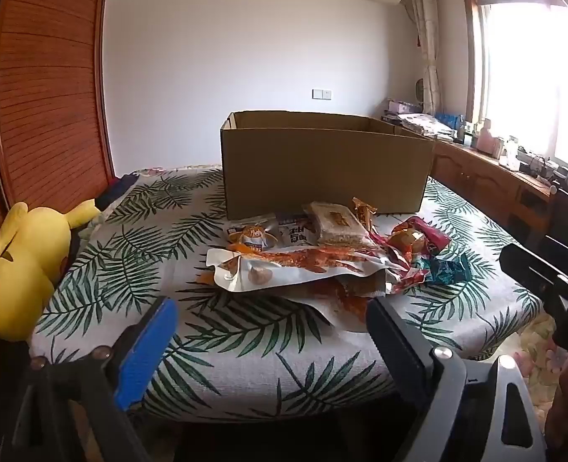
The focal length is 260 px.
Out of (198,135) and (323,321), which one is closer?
(323,321)

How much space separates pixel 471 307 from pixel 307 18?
2.292 m

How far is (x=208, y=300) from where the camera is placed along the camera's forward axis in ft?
0.700

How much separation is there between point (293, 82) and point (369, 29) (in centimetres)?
91.3

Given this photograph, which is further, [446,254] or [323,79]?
[323,79]

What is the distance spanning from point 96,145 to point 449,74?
2508mm

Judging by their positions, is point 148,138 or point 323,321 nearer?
point 323,321

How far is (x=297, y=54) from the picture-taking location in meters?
1.748

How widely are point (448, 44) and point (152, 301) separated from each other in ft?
8.155

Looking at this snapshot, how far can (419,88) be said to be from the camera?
192.8 centimetres

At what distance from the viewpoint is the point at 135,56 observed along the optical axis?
147.2 centimetres

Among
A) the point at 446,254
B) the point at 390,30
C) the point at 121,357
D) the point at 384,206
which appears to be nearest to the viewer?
the point at 121,357

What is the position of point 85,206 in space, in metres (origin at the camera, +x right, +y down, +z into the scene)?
(-0.532, -0.065, 0.534)

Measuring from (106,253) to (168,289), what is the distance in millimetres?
118

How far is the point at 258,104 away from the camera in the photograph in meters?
1.933

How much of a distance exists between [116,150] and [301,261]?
2361 millimetres

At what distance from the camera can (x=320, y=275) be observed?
7.72 inches

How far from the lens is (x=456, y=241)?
31.3cm

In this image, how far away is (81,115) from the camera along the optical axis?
0.748 metres

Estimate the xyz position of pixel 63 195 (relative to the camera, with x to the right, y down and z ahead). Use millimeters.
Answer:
(-821, -130, 683)

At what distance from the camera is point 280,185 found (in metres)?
0.321

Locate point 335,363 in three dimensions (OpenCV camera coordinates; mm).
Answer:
(37, 94, 162)

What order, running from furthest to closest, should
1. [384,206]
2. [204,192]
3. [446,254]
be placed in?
[204,192] > [384,206] > [446,254]
